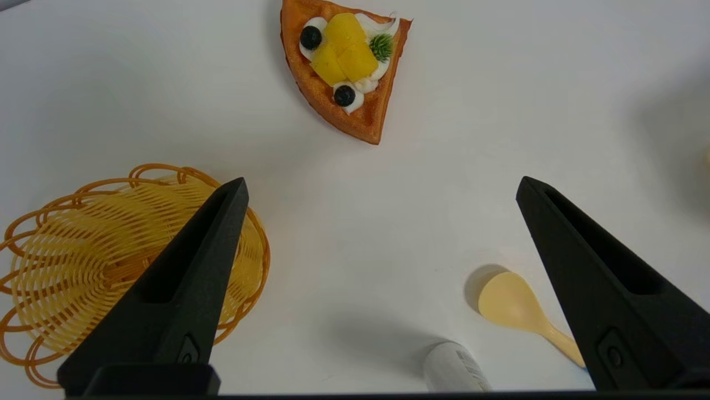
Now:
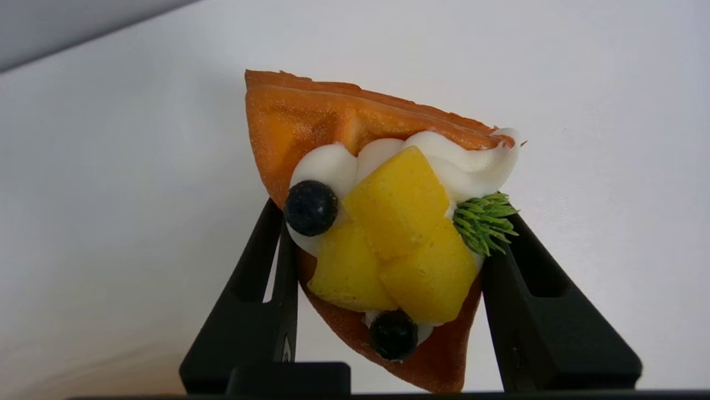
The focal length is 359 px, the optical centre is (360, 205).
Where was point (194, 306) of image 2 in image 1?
[222, 146]
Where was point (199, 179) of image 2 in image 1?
[224, 56]
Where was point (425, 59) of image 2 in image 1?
out of view
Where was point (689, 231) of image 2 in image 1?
[565, 94]
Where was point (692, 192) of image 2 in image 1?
[568, 67]
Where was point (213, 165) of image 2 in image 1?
[234, 46]
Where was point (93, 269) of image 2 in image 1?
[151, 120]
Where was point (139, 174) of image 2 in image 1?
[182, 52]
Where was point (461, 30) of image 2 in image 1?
out of view
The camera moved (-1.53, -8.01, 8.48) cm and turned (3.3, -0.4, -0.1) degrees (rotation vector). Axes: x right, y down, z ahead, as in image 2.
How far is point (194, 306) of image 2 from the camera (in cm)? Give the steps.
Same point in image 1: (222, 146)
Lens distortion: small
Corrected for the turn = (222, 146) rotated by (-3.3, 0.4, 0.1) degrees = (226, 167)
Shift in y = 167 - 306 = -139 px
Pixels from centre = 167 - 205 = -38 px
Depth = (focal length · move down - pixels from centre · move ahead) / shift = (359 · (-8.01) - (-38) · 8.48) / (-139) = (-2875.59 - (-322.24)) / (-139) = -2553.35 / (-139) = 18.4 cm
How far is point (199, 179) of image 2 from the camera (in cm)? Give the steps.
Same point in image 1: (224, 56)
Lens distortion: small
Corrected for the turn = (224, 56) rotated by (-3.3, 0.4, 0.1) degrees = (230, 80)
Shift in y = 80 - 179 = -99 px
Pixels from centre = 80 - 205 = -125 px
Depth = (focal length · move down - pixels from centre · move ahead) / shift = (359 · (-8.01) - (-125) · 8.48) / (-99) = (-2875.59 - (-1060)) / (-99) = -1815.59 / (-99) = 18.3 cm
